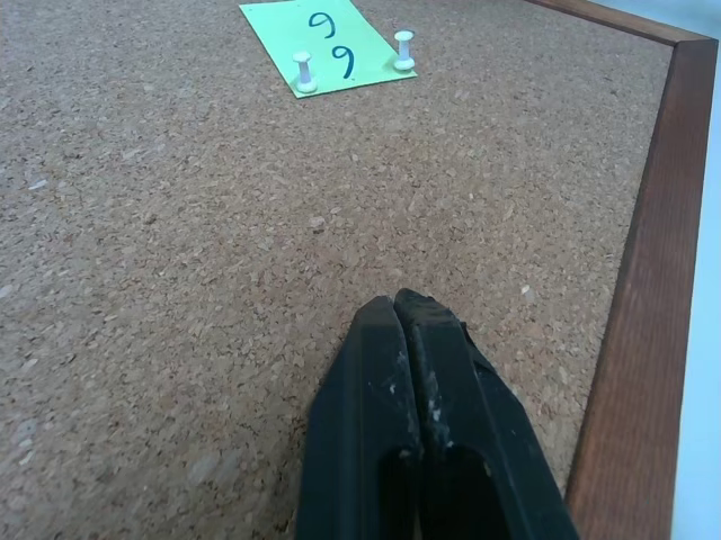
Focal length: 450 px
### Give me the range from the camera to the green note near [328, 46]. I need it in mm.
180 millimetres

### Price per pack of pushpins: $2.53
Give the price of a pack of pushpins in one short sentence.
A pack of pushpins costs $2.53.

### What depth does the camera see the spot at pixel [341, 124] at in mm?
149 millimetres

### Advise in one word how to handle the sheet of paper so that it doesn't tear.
Gently

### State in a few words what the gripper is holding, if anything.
Nothing, its jaws are closed

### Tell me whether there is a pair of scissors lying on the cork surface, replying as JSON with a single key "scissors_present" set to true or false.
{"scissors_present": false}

